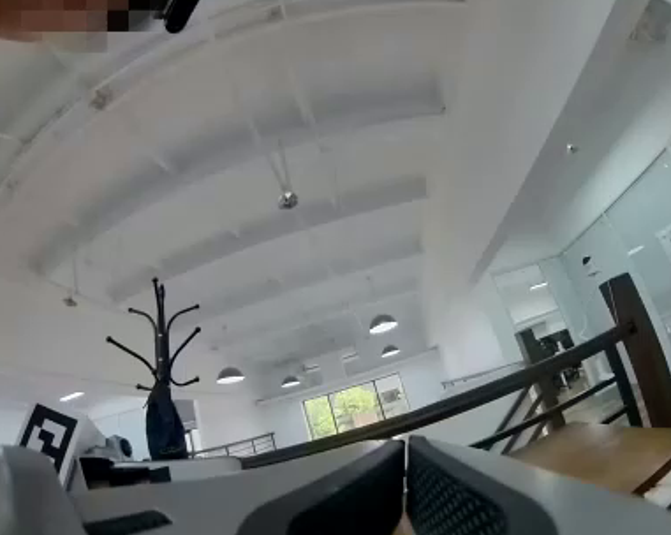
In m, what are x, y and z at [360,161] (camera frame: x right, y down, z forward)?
(0.258, -1.297, 3.203)

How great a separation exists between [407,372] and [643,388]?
5261mm

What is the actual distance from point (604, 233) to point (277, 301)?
18.283 ft

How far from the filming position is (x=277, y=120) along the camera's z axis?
2.586 meters

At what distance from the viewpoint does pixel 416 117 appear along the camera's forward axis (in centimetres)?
248.5

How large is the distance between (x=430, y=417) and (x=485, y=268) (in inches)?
97.14

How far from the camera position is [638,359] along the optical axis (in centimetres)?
75.2

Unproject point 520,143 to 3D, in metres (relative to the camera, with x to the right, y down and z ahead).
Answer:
(1.170, -0.896, 1.447)

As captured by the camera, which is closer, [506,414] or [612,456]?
[612,456]

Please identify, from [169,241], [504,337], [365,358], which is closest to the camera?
[504,337]

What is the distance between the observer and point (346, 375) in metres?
5.838

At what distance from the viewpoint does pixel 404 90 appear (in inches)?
94.63

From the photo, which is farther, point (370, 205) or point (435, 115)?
point (370, 205)

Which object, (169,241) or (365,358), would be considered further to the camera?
(365,358)

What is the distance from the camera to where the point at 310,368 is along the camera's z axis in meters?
6.123

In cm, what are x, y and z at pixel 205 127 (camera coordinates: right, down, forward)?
(-128.6, -133.5, 247.6)

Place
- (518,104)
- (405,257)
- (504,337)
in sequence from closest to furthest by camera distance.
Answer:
(518,104), (504,337), (405,257)

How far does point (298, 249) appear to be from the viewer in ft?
14.350

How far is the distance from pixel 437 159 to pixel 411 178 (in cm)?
59.0

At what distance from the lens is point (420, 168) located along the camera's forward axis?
11.167 ft

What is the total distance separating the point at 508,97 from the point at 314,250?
3.520m

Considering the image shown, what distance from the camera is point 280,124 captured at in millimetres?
2626

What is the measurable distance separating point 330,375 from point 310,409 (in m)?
0.927
